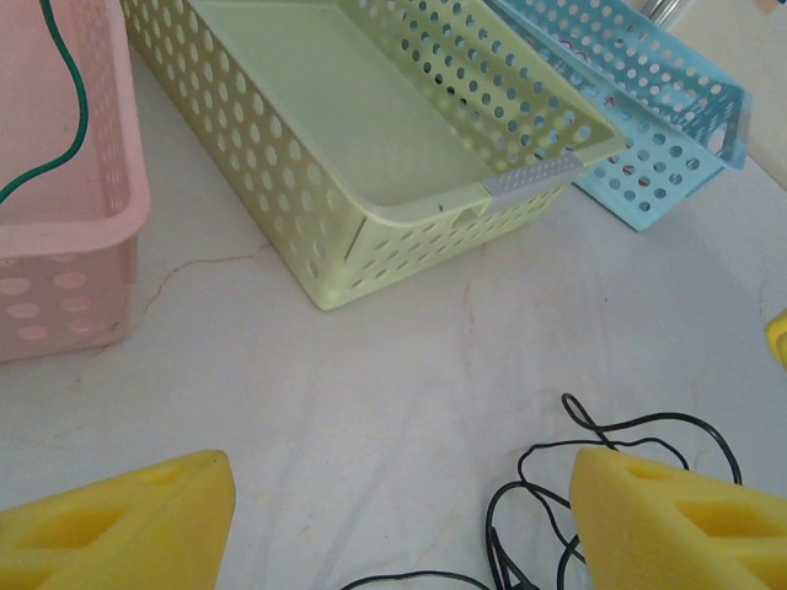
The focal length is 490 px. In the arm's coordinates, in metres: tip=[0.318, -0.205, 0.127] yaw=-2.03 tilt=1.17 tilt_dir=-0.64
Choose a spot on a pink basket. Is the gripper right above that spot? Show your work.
Pink basket: pixel (71, 224)
Spot straight below the gripper: (287, 570)
Error right in the image ≈ -0.084 m
Error up in the image ≈ 0.063 m
Image right, in the arm's axes = (cos(yaw), sin(yaw)) = (cos(-2.03), sin(-2.03)) = (-0.443, -0.896)
Image up, in the arm's axes = (-sin(yaw), cos(yaw)) = (0.896, -0.443)
Move = error right × image right + error up × image up = -0.084 × (-0.443, -0.896) + 0.063 × (0.896, -0.443) = (0.094, 0.047) m
Target = tip + move = (0.318, -0.205) + (0.094, 0.047) = (0.412, -0.158) m
Distance to move = √(0.094² + 0.047²) = 0.105 m
Lined up (within 0.02 m)? 0.105 ≥ 0.02, so no
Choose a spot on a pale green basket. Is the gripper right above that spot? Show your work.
Pale green basket: pixel (386, 134)
Spot straight below the gripper: (287, 570)
Error right in the image ≈ 0.031 m
Error up in the image ≈ 0.270 m
Image right, in the arm's axes = (cos(yaw), sin(yaw)) = (cos(-2.03), sin(-2.03)) = (-0.443, -0.896)
Image up, in the arm's axes = (-sin(yaw), cos(yaw)) = (0.896, -0.443)
Move = error right × image right + error up × image up = 0.031 × (-0.443, -0.896) + 0.270 × (0.896, -0.443) = (0.228, -0.147) m
Target = tip + move = (0.318, -0.205) + (0.228, -0.147) = (0.546, -0.352) m
Distance to move = √(0.228² + (-0.147)²) = 0.271 m
Lined up (within 0.02 m)? 0.271 ≥ 0.02, so no
